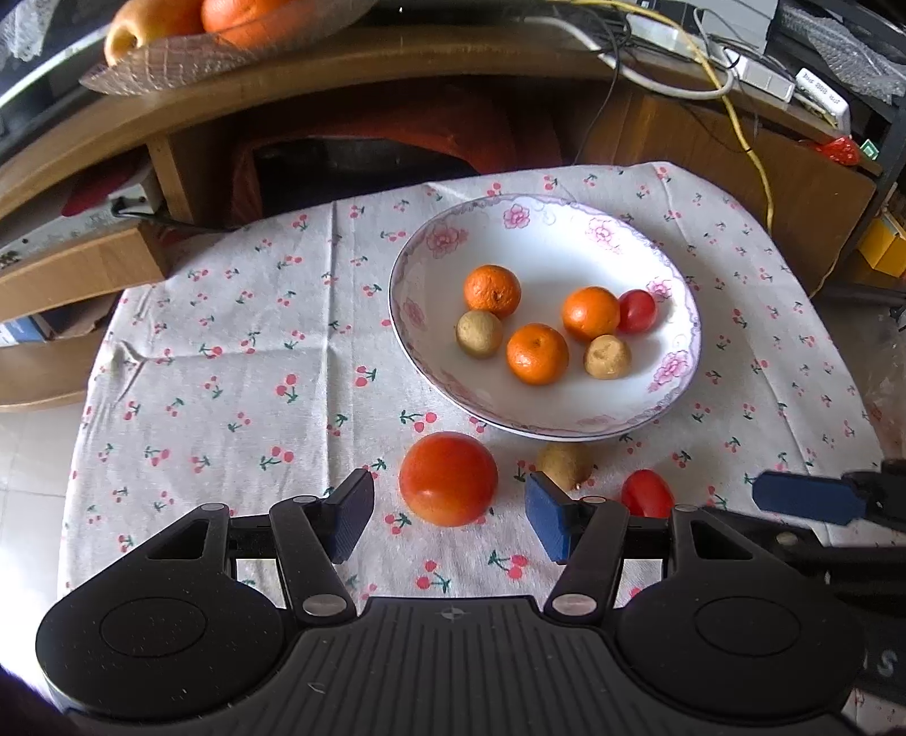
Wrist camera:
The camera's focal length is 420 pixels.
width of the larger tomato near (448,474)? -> The width of the larger tomato near (448,474) is 4.1 cm.
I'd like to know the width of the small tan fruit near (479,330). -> The estimated width of the small tan fruit near (479,330) is 2.5 cm.
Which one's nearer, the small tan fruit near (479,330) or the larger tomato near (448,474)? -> The small tan fruit near (479,330) and the larger tomato near (448,474) differ in depth, and the closer of them is the larger tomato.
